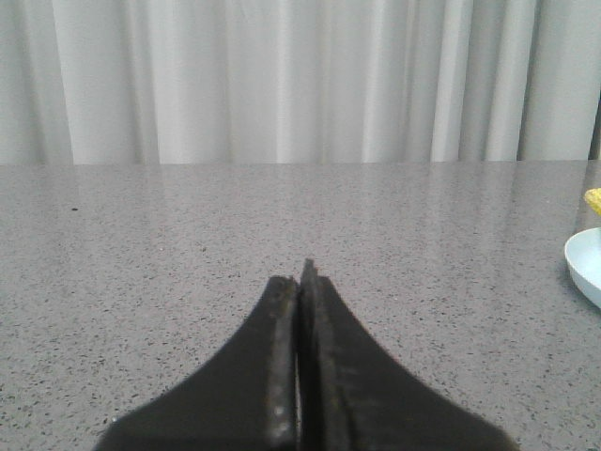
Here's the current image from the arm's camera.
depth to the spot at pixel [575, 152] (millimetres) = 728
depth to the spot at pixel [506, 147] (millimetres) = 725
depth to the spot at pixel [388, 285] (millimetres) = 345
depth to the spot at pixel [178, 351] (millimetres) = 271
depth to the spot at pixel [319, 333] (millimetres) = 88
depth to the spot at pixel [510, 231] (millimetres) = 444
